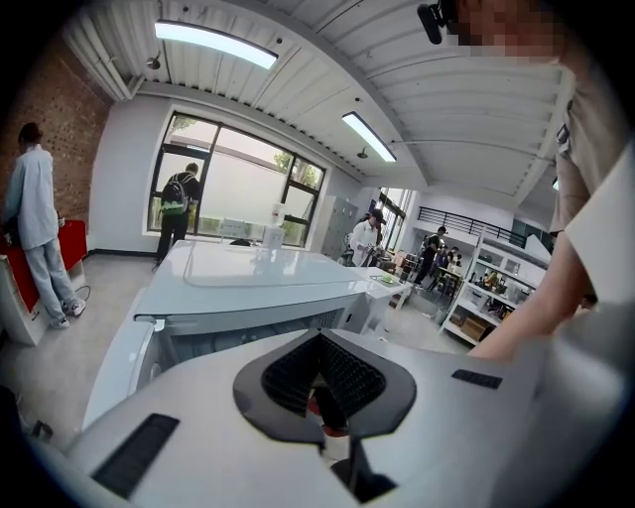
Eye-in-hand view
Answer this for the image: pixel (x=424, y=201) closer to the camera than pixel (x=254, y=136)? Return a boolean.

False

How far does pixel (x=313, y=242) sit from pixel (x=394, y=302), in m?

Approximately 2.42m

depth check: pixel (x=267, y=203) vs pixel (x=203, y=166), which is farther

Pixel (x=267, y=203)

